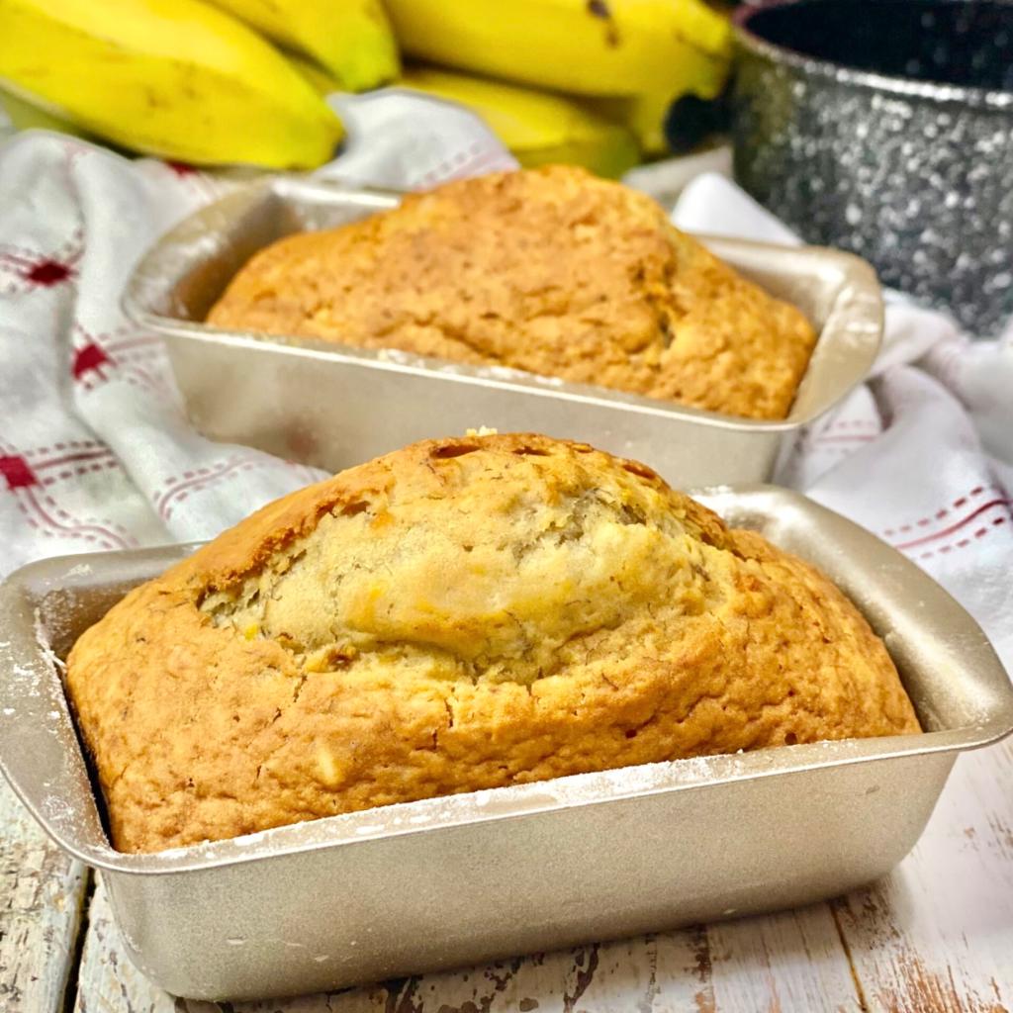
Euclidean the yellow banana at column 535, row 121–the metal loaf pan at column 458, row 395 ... 0.17 m
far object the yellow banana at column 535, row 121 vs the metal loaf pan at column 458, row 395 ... The yellow banana
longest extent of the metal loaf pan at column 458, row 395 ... 0.16 m
